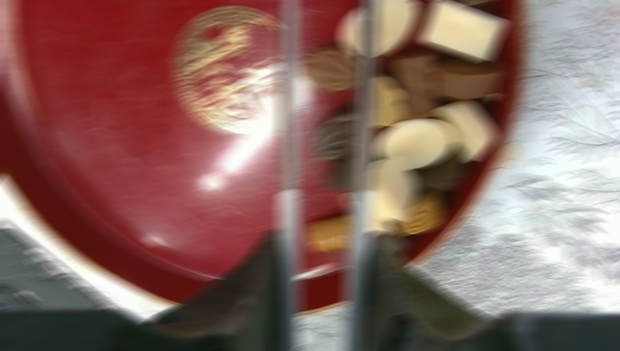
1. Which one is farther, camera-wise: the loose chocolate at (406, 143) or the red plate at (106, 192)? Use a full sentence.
Comparing the loose chocolate at (406, 143) with the red plate at (106, 192), the object at greater depth is the red plate.
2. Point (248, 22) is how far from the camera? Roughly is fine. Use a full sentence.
The estimated depth of point (248, 22) from the camera is 232 millimetres.
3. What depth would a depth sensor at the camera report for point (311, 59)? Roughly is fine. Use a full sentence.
From the lens, point (311, 59) is about 223 millimetres away.
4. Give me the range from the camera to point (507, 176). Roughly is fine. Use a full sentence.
The distance between the lens and point (507, 176) is 251 millimetres.
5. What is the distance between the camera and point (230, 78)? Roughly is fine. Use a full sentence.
The camera sees point (230, 78) at a depth of 243 millimetres.
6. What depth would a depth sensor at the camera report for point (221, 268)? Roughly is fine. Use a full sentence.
In camera coordinates, point (221, 268) has a depth of 287 millimetres.
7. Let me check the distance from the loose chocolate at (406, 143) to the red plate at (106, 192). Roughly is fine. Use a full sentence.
The estimated distance from the red plate at (106, 192) to the loose chocolate at (406, 143) is 192 millimetres.
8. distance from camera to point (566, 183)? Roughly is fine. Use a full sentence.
The camera sees point (566, 183) at a depth of 249 millimetres.
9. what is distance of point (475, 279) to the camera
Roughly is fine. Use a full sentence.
Point (475, 279) sits 276 millimetres from the camera.
